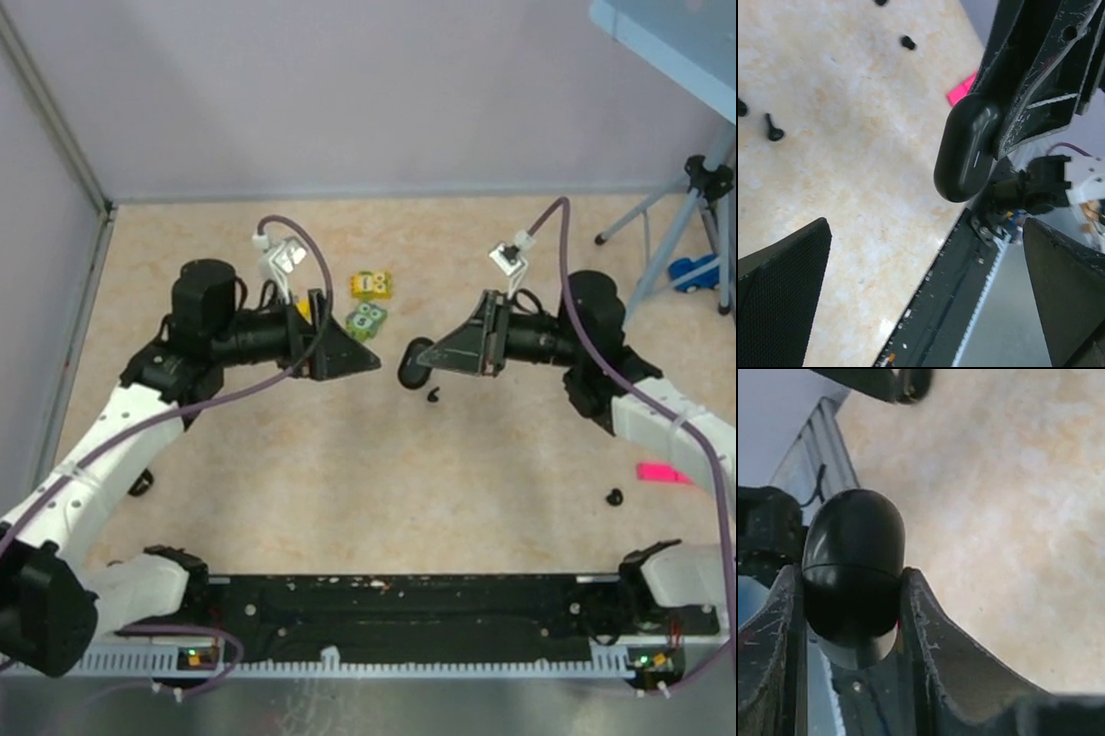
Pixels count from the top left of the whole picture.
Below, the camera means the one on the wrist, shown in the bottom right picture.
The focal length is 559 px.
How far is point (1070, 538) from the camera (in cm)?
38.8
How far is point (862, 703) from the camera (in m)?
0.52
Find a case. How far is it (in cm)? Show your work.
Pixel: (853, 551)
Edges: (844, 667), (858, 489)
Span in pixels = √((858 − 844)² + (667 − 489)²) = 179 px
Real span ≈ 4.4 cm
Distance = focal length × real span ÷ span in pixels = 559 × 4.4 ÷ 179 = 13.7 cm
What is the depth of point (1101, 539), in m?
0.37
